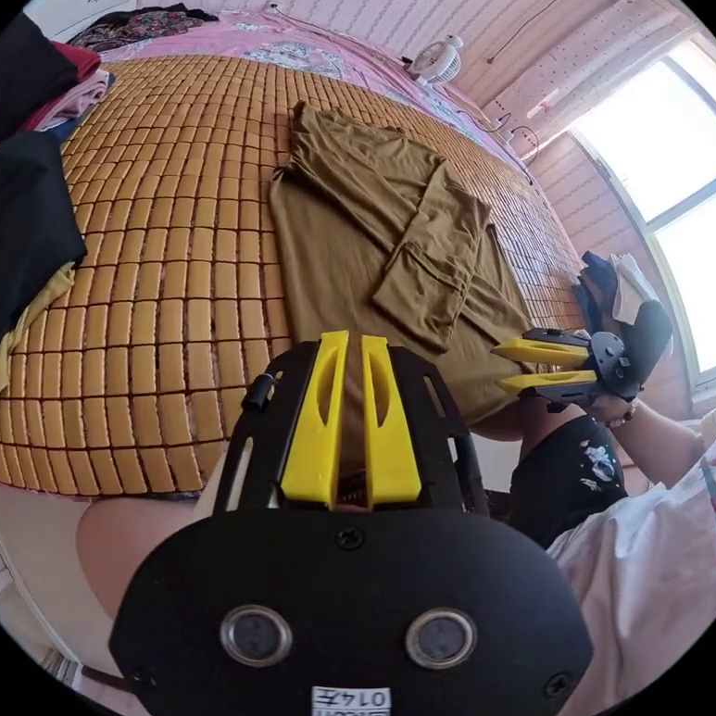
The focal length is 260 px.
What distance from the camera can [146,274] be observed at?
0.19 metres

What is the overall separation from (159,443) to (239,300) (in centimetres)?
14.4

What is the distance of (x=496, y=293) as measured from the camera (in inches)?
15.19

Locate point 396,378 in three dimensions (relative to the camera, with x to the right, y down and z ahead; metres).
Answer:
(0.014, 0.008, 0.095)

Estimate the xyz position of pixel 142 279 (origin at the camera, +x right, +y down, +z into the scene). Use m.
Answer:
(-0.200, -0.067, 0.184)

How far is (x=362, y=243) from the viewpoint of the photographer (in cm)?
30.8

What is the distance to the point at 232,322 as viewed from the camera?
0.22 m

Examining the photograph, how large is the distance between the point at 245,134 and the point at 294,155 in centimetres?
9.0

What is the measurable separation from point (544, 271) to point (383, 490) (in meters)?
0.76

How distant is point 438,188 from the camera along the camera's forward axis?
43.2 cm

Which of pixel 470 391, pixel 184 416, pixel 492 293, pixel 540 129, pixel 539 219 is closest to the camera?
pixel 184 416

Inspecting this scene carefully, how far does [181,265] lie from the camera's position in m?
0.20

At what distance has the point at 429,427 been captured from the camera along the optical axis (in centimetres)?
7.8

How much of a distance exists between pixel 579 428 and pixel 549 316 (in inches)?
10.99

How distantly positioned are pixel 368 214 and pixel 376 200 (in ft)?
0.10

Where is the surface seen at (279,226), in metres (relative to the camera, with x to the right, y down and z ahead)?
(-0.088, -0.143, 0.257)

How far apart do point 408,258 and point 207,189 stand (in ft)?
0.87

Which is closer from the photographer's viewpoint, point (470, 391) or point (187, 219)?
point (187, 219)

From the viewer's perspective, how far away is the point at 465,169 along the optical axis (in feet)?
1.79

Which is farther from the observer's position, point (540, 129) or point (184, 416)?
point (540, 129)

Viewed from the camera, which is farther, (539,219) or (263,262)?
(539,219)

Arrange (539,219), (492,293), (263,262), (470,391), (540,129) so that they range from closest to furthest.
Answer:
(263,262) < (470,391) < (492,293) < (539,219) < (540,129)

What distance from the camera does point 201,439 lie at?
0.18 m
